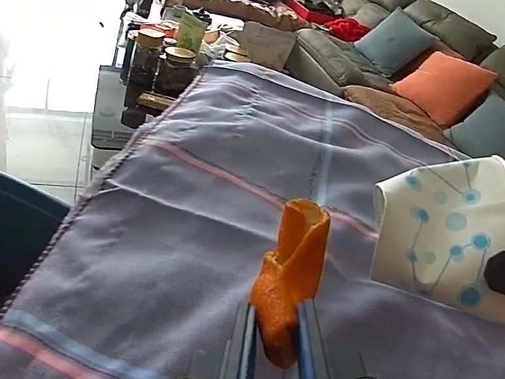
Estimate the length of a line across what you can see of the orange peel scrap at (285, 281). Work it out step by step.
Actual size ≈ 2.1 cm
Opposite edges: (259, 273), (317, 291)
Size in pixels = √((317 − 259)² + (291 − 273)²) = 61 px
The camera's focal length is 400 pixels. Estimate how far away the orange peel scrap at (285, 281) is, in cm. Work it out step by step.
Distance from the camera = focal length × actual size / size in pixels = 400 × 2.1 / 61 = 13.8 cm
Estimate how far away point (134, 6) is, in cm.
137.3
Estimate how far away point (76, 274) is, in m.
0.155
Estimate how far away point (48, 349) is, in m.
0.124
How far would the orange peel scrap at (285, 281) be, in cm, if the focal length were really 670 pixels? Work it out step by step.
Distance from the camera = focal length × actual size / size in pixels = 670 × 2.1 / 61 = 23.1 cm
